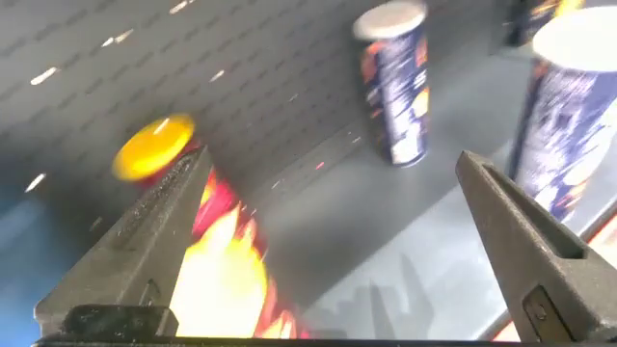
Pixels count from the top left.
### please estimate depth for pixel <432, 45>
Roughly 485 mm from the viewpoint.

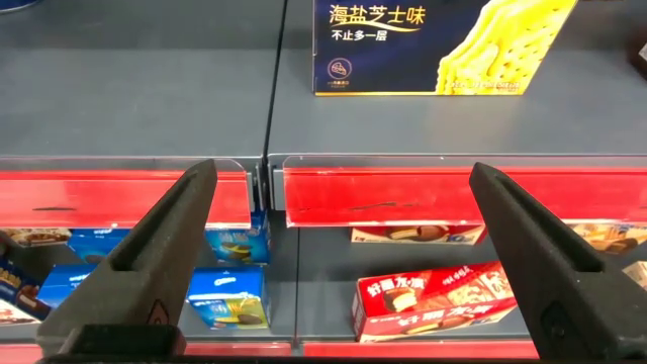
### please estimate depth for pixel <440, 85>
Roughly 252 mm from the viewpoint.

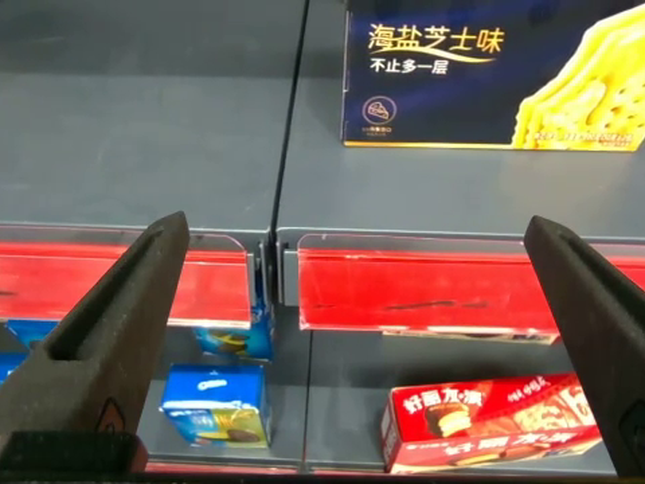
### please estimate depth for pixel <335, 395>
Roughly 584 mm from the viewpoint.

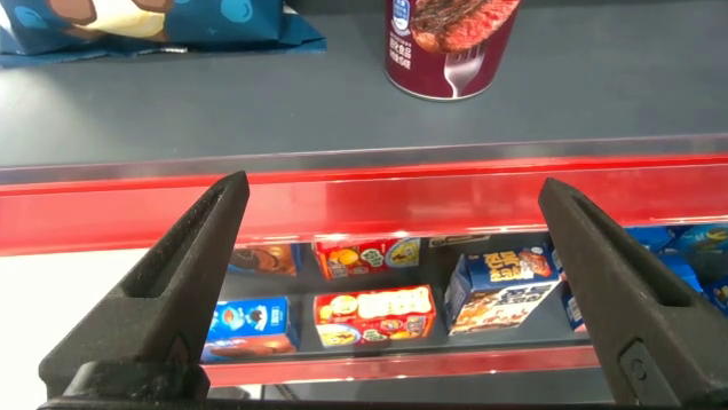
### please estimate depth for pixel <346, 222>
Roughly 205 mm from the viewpoint.

